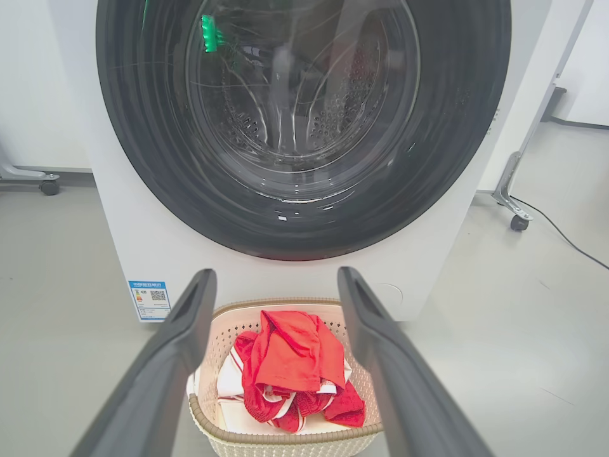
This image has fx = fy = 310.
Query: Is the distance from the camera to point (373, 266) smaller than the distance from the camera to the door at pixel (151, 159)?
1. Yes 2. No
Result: 2
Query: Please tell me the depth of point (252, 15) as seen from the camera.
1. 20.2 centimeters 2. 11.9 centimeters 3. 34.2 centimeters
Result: 3
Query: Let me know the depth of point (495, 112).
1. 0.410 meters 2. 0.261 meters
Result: 1
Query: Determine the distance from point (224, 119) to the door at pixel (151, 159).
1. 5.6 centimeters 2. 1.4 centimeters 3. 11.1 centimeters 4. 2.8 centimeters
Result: 3
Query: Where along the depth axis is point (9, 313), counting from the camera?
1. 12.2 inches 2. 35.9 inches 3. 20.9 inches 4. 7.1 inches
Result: 3
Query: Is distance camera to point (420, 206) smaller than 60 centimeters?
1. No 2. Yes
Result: 2
